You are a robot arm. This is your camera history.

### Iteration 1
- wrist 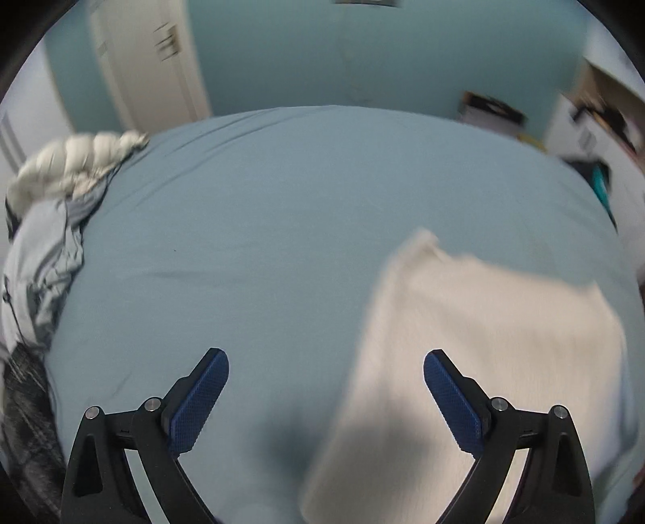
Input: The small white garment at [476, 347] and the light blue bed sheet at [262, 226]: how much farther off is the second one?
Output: approximately 127 millimetres
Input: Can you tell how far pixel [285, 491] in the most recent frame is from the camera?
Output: approximately 194 millimetres
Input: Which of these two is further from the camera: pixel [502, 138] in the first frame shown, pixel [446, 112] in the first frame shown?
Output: pixel [446, 112] in the first frame shown

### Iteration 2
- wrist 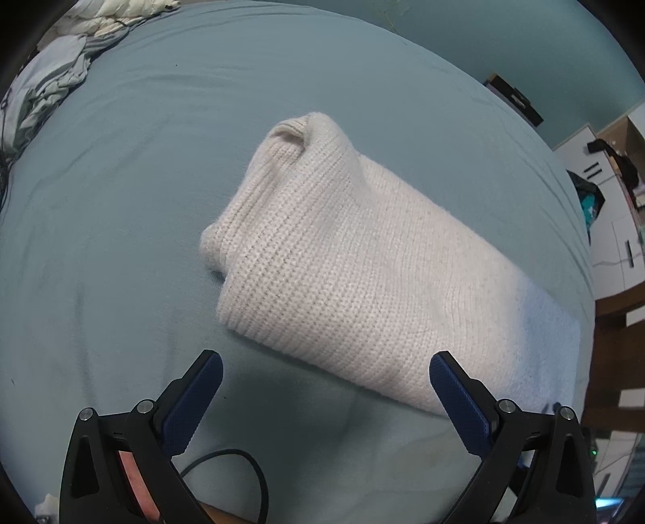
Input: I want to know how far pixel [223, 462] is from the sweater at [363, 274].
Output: approximately 181 millimetres
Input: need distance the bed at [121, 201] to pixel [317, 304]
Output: approximately 196 millimetres
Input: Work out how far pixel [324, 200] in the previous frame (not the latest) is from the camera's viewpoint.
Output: approximately 396 millimetres
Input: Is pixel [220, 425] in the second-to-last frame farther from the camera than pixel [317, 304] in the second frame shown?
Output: yes
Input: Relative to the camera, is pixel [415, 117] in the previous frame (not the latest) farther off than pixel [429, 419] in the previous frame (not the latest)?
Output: yes
